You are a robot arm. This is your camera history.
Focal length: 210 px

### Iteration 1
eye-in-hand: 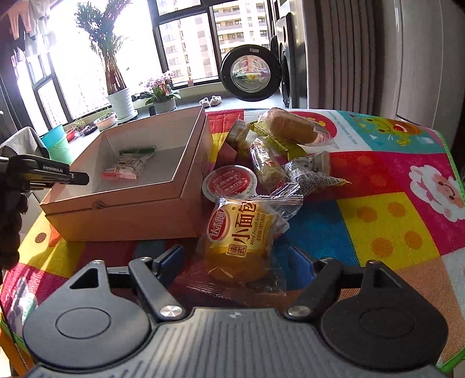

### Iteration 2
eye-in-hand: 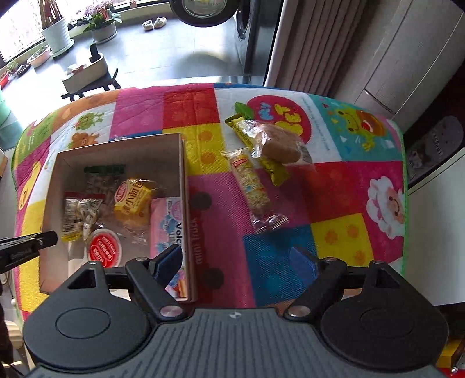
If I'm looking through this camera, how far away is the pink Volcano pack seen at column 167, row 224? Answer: Roughly 25.3 cm.
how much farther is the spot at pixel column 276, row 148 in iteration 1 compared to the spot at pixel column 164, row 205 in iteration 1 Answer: 7.6 cm.
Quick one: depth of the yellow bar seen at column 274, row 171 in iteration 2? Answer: Depth: 28.3 cm.
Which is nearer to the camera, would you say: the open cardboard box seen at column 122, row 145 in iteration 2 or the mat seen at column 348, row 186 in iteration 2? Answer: That would be the open cardboard box.
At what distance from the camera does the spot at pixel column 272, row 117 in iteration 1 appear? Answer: The depth is 26.3 cm.
